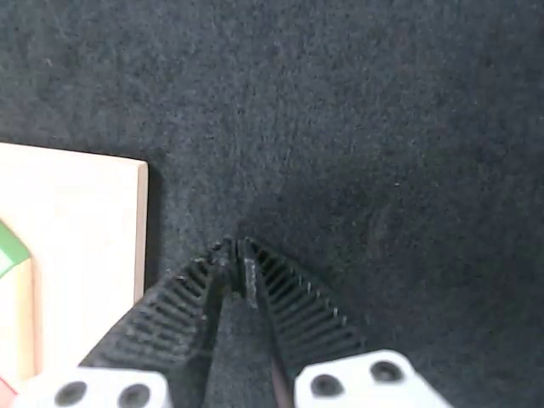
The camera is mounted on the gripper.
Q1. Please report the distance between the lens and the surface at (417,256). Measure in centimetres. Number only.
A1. 12.1

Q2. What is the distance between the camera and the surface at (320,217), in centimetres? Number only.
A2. 12.0

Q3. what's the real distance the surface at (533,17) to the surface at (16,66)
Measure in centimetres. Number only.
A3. 14.9

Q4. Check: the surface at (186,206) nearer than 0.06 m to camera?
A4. No.

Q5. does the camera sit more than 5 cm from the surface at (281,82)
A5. Yes.

